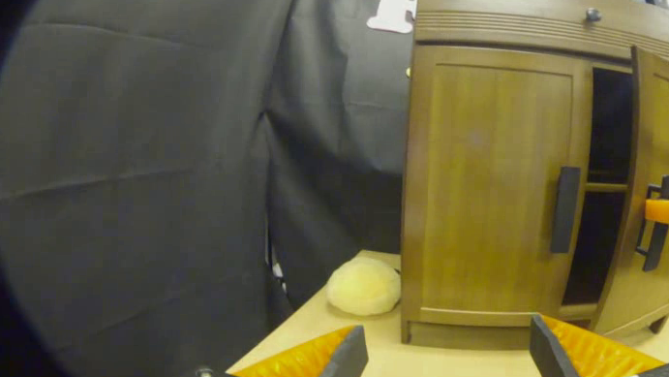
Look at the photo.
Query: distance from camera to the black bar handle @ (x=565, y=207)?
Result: 14.0 inches.
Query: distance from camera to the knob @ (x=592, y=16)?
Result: 11.2 inches.
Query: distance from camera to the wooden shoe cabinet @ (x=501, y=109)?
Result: 15.5 inches.
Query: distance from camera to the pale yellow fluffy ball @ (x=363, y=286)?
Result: 26.0 inches.
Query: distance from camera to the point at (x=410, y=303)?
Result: 20.6 inches.
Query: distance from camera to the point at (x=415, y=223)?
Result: 18.9 inches.
